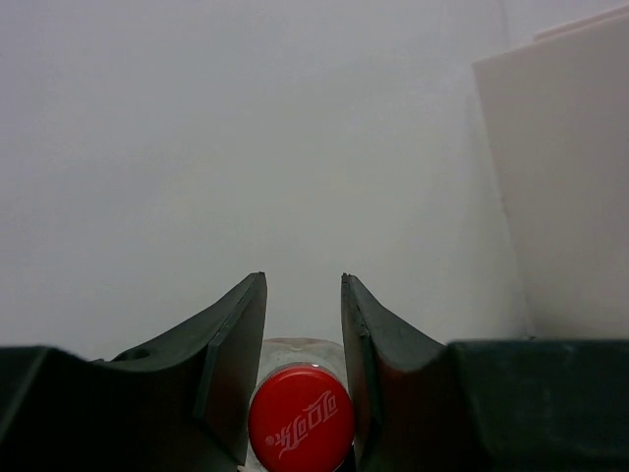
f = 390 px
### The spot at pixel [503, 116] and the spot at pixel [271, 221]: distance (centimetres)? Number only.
44.6

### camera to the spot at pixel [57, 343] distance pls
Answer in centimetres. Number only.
37.1

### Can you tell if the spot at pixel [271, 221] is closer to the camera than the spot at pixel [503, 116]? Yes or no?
yes

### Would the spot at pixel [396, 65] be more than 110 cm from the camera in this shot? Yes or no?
no

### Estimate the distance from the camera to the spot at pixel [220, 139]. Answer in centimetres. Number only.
43.7

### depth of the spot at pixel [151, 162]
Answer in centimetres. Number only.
40.1

